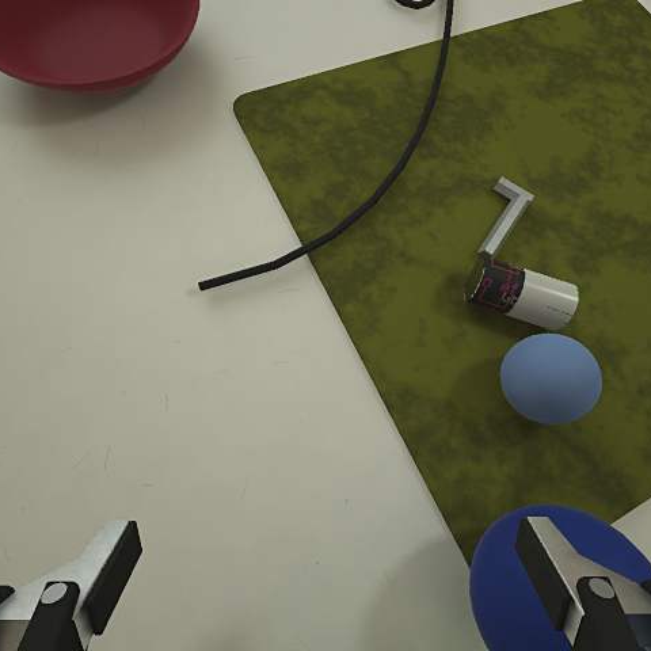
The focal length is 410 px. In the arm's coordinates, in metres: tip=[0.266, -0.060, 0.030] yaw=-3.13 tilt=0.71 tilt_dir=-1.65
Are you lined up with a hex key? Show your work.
Hex key: pixel (507, 216)
Where the gripper would land, going straight down: (314, 509)
Gap right in the picture ≈ 0.112 m
Gap up in the picture ≈ 0.157 m
Picture right, in the arm's axes = (cos(yaw), sin(yaw)) = (cos(-3.13), sin(-3.13)) = (-1.000, -0.012)
Picture up, in the arm's axes = (-sin(yaw), cos(yaw)) = (0.012, -1.000)
Move = gap right × picture right + gap up × picture up = 0.112 × (-1.000, -0.012) + 0.157 × (0.012, -1.000) = (-0.110, -0.158) m
New position = tip + move = (0.266, -0.060) + (-0.110, -0.158) = (0.156, -0.218) m
Length of the move = √((-0.110)² + (-0.158)²) = 0.193 m
Lined up (within 0.02 m)? 0.193 ≥ 0.02, so no
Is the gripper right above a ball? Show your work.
Ball: pixel (511, 590)
Where the gripper would land, going straight down: (314, 509)
Gap right in the picture ≈ 0.064 m
Gap up in the picture ≈ -0.022 m
Picture right, in the arm's axes = (cos(yaw), sin(yaw)) = (cos(-3.13), sin(-3.13)) = (-1.000, -0.012)
Picture up, in the arm's axes = (-sin(yaw), cos(yaw)) = (0.012, -1.000)
Move = gap right × picture right + gap up × picture up = 0.064 × (-1.000, -0.012) + (-0.022) × (0.012, -1.000) = (-0.064, 0.021) m
New position = tip + move = (0.266, -0.060) + (-0.064, 0.021) = (0.202, -0.039) m
Length of the move = √((-0.064)² + 0.021²) = 0.067 m
Lined up (within 0.02 m)? 0.067 ≥ 0.02, so no
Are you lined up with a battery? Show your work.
Battery: pixel (521, 293)
Where the gripper would land, going straight down: (314, 509)
Gap right in the picture ≈ 0.102 m
Gap up in the picture ≈ 0.100 m
Picture right, in the arm's axes = (cos(yaw), sin(yaw)) = (cos(-3.13), sin(-3.13)) = (-1.000, -0.012)
Picture up, in the arm's axes = (-sin(yaw), cos(yaw)) = (0.012, -1.000)
Move = gap right × picture right + gap up × picture up = 0.102 × (-1.000, -0.012) + 0.100 × (0.012, -1.000) = (-0.101, -0.101) m
New position = tip + move = (0.266, -0.060) + (-0.101, -0.101) = (0.165, -0.161) m
Length of the move = √((-0.101)² + (-0.101)²) = 0.143 m
Lined up (within 0.02 m)? 0.143 ≥ 0.02, so no
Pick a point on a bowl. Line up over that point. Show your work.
Bowl: pixel (76, 40)
Where the gripper would land, going straight down: (314, 509)
Gap right in the picture ≈ -0.158 m
Gap up in the picture ≈ 0.284 m
Picture right, in the arm's axes = (cos(yaw), sin(yaw)) = (cos(-3.13), sin(-3.13)) = (-1.000, -0.012)
Picture up, in the arm's axes = (-sin(yaw), cos(yaw)) = (0.012, -1.000)
Move = gap right × picture right + gap up × picture up = -0.158 × (-1.000, -0.012) + 0.284 × (0.012, -1.000) = (0.161, -0.282) m
New position = tip + move = (0.266, -0.060) + (0.161, -0.282) = (0.427, -0.342) m
Length of the move = √(0.161² + (-0.282)²) = 0.325 m
Lined up to begin with (within 0.02 m)? 0.325 ≥ 0.02, so no
